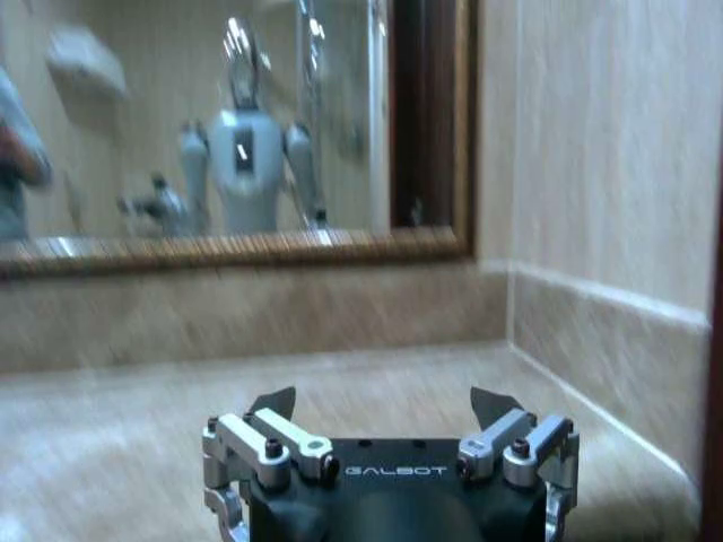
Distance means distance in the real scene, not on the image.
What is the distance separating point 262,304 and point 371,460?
587 millimetres

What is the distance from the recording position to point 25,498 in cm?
38.6

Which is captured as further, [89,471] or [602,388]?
[602,388]

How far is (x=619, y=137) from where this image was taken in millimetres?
482

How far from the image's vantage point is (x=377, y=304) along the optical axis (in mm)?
708

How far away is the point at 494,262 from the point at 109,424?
2.247 ft

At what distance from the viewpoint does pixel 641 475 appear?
15.47 inches

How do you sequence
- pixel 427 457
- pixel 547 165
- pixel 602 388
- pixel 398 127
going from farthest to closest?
pixel 398 127
pixel 547 165
pixel 602 388
pixel 427 457

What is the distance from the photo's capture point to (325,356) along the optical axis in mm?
706

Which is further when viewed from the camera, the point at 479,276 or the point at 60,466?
the point at 479,276

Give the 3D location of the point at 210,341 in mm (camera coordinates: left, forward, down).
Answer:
(283, 677, 88)

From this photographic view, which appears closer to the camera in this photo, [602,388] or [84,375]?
[602,388]

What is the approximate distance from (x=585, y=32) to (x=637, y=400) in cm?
39.7

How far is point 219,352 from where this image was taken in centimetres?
68.0

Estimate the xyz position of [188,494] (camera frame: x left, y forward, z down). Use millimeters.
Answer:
(185, 385, 171)

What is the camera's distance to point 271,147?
141.0 cm

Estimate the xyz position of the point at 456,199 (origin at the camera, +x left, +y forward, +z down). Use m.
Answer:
(-0.176, 0.695, -0.112)

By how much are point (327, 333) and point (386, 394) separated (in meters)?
0.176

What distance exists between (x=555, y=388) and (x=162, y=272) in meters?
0.681

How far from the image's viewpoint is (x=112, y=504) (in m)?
0.375

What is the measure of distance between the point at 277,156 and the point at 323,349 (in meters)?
0.890

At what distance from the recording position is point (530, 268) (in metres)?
0.691

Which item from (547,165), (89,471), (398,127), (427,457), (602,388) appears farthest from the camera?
(398,127)
